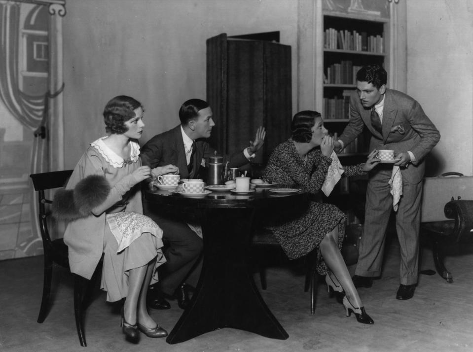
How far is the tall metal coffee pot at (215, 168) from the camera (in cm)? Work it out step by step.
Endpoints: (215, 154), (215, 185)
Physical size ≈ 17.8 cm
Size in the image = 185 - 154 = 31 px
Focal length ≈ 540 px
Depth = focal length × physical size / size in the image = 540 × 17.8 / 31 = 310.1 cm
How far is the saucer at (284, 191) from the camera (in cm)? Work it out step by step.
Endpoints: (269, 190), (299, 190)
Physical size ≈ 15.5 cm
Size in the image = 299 - 269 = 30 px
Depth = focal length × physical size / size in the image = 540 × 15.5 / 30 = 279.0 cm
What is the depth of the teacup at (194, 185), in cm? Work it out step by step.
Endpoints: (181, 186), (204, 186)
Physical size ≈ 11.5 cm
Size in the image = 204 - 181 = 23 px
Depth = focal length × physical size / size in the image = 540 × 11.5 / 23 = 270.0 cm
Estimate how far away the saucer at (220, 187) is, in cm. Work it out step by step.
Endpoints: (205, 189), (235, 187)
Physical size ≈ 15.8 cm
Size in the image = √((235 - 205)² + (189 - 187)²) = 30 px
Depth = focal length × physical size / size in the image = 540 × 15.8 / 30 = 284.4 cm
